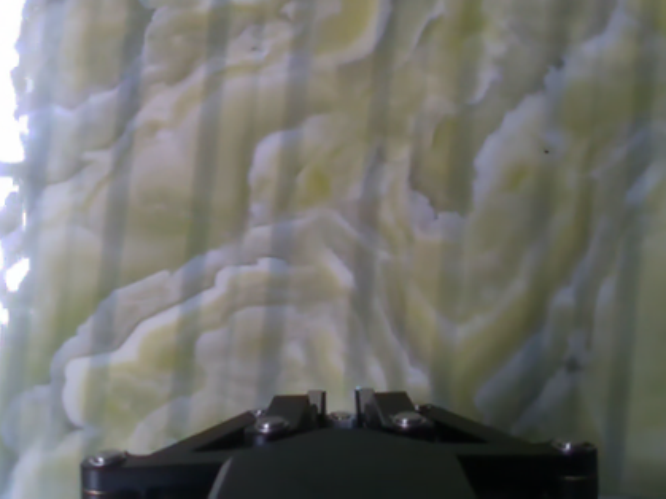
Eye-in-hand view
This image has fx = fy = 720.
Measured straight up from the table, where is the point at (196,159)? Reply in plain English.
It's 0 mm up.
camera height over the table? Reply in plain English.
The camera is at 336 mm.
